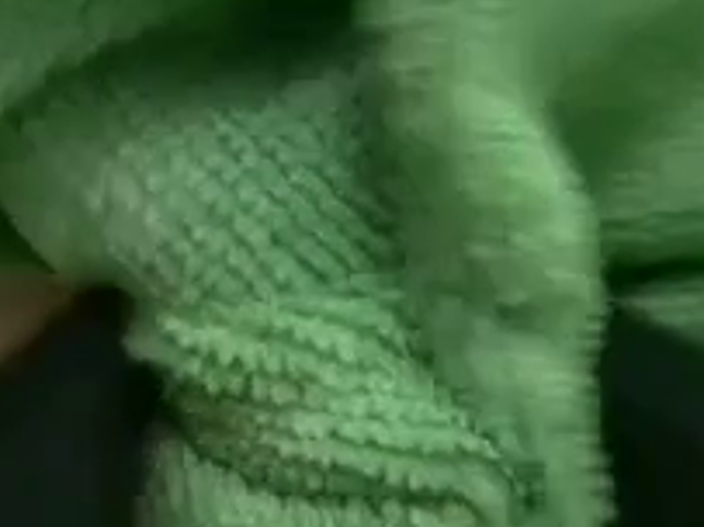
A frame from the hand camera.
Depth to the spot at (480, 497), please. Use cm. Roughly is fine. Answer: Looks like 8 centimetres.
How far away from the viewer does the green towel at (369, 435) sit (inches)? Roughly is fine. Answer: That's 3 inches.
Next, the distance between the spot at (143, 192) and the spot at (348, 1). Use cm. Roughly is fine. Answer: About 2 centimetres apart.
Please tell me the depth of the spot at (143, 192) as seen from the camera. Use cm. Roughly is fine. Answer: Maybe 8 centimetres.
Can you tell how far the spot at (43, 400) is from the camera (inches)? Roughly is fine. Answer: About 3 inches from the camera.
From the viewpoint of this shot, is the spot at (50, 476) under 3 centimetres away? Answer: No
